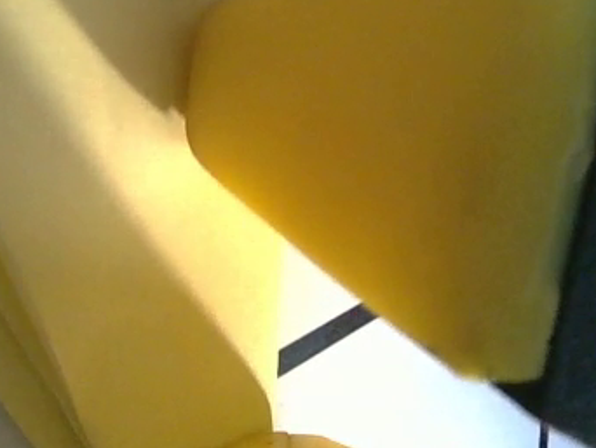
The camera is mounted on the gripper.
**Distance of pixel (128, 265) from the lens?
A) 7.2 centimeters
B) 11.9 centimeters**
A)

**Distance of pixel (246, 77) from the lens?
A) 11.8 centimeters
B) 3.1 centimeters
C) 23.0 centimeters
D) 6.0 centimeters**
D)

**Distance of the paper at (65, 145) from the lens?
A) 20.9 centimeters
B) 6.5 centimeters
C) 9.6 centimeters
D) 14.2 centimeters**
B)

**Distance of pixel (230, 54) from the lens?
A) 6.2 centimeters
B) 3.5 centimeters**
A)

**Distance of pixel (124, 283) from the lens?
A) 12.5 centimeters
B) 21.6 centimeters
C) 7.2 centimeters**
C)

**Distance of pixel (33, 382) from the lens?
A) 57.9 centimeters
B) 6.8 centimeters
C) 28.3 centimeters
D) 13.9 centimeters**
B)

